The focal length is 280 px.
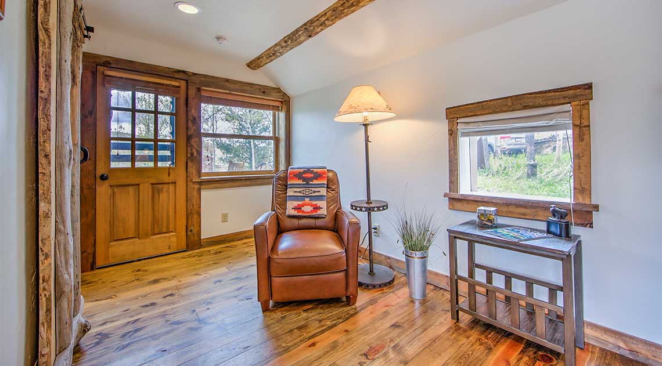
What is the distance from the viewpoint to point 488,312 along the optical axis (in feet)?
5.57

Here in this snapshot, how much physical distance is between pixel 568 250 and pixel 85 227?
365cm

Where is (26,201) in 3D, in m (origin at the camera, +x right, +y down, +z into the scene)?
(-1.13, 0.07, 1.04)

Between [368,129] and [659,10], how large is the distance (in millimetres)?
1965

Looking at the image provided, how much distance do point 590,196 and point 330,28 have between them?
2.28 meters

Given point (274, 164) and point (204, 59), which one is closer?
point (204, 59)

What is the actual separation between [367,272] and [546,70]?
1.98 metres

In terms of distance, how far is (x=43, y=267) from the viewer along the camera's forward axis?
43.9 inches

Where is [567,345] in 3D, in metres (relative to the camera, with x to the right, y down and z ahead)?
(1.15, 0.79, 1.37)

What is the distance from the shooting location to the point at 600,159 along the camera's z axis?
1.58 meters

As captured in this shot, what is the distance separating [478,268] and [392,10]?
200 cm

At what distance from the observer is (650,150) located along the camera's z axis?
4.69ft

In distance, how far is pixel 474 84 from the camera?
6.82 feet

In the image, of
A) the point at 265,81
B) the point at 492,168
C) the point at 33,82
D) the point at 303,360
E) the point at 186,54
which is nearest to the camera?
the point at 33,82

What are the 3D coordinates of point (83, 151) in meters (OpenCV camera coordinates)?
(-1.62, -0.21, 1.84)

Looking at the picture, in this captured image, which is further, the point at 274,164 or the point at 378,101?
the point at 274,164

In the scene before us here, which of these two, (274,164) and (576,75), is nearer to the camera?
(576,75)

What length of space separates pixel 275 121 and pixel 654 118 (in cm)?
358

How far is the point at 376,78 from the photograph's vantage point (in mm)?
2791

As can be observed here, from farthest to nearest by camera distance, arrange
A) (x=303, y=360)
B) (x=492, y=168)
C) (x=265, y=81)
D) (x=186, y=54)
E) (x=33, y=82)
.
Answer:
1. (x=265, y=81)
2. (x=186, y=54)
3. (x=492, y=168)
4. (x=303, y=360)
5. (x=33, y=82)

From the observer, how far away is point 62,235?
1.31 meters

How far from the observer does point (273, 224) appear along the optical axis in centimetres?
220

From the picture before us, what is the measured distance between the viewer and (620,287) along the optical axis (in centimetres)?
154
